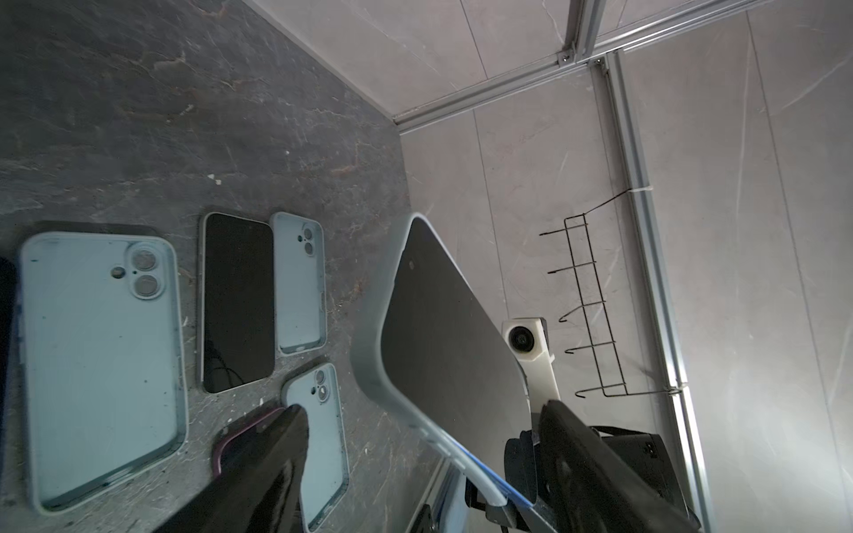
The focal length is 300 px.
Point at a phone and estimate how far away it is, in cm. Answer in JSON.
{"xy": [235, 334], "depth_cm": 27.2}
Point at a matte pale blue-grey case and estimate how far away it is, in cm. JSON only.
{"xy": [102, 345], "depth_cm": 19.5}
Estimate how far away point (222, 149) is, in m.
0.30
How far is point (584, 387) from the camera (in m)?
0.65
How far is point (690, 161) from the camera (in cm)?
57.2
